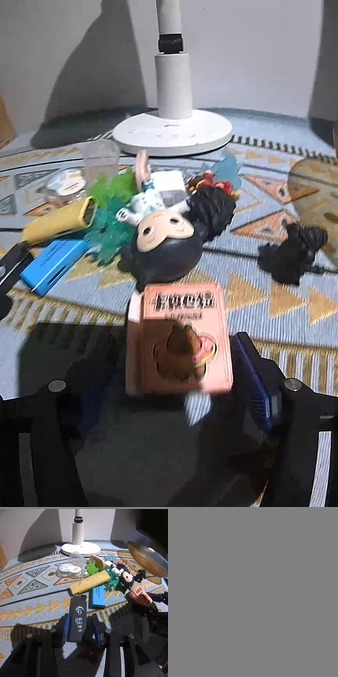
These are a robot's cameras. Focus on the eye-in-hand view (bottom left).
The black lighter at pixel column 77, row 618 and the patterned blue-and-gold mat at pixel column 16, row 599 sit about 15.1 centimeters from each other.
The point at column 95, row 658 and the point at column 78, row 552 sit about 23.8 centimeters from each other.
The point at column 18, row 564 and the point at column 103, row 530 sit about 44.6 centimeters from each other.
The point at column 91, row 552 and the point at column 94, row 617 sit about 22.3 centimeters from each other.
